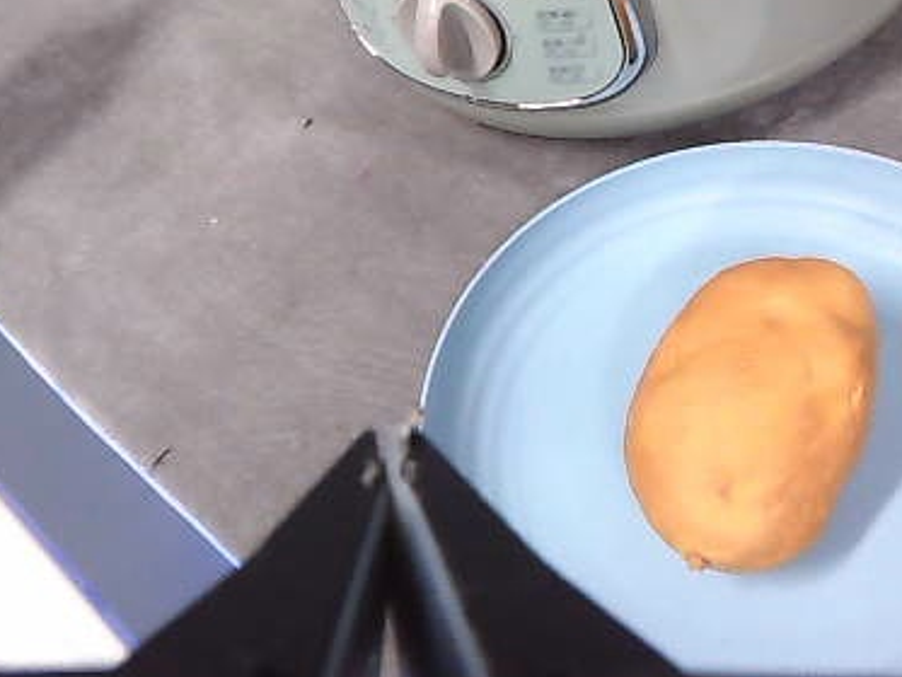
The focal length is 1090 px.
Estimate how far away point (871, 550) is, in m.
0.312
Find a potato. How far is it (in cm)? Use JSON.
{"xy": [750, 409], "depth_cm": 28.7}
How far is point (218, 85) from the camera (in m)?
0.512
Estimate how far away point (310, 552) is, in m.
0.097
